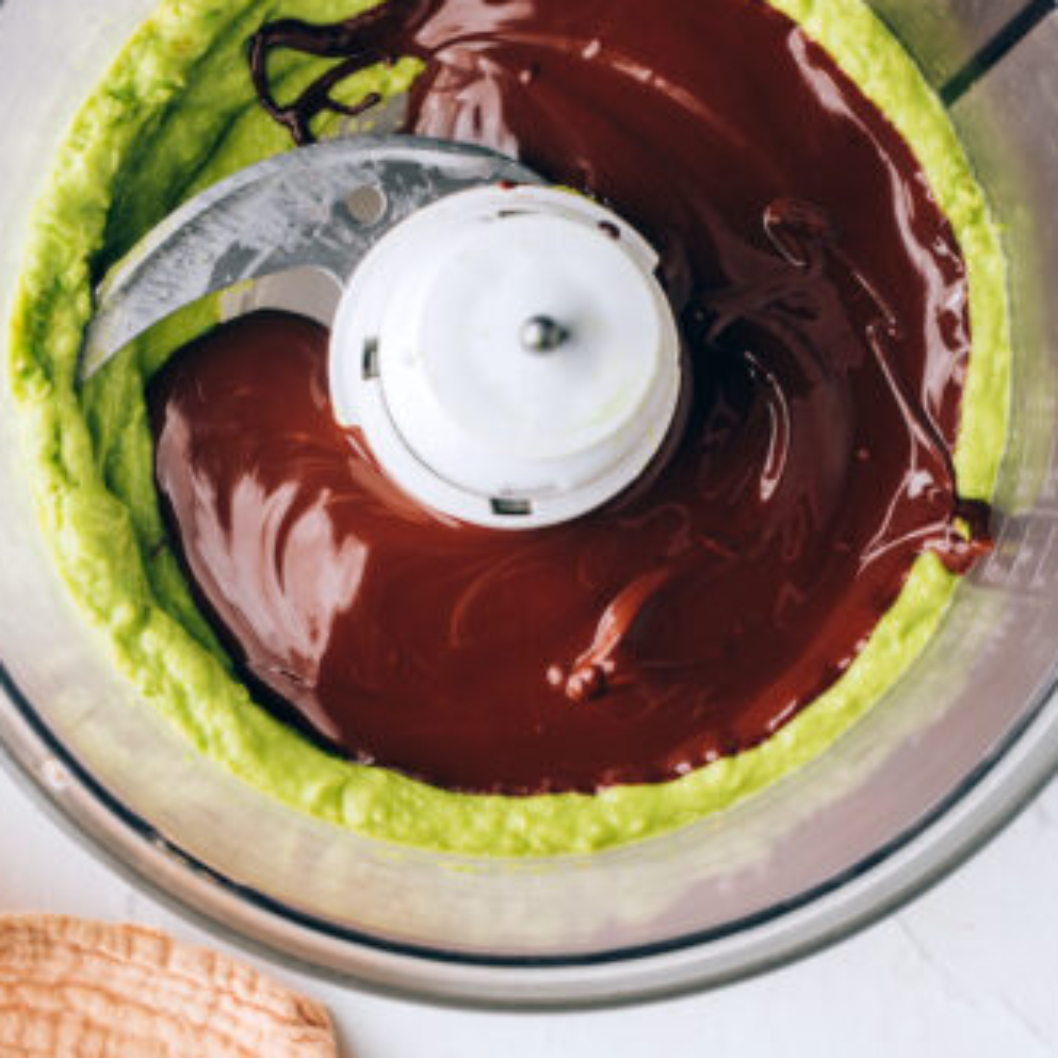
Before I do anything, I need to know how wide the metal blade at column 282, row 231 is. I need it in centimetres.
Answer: about 2.4 centimetres
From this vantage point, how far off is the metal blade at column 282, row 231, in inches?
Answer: about 14.9 inches
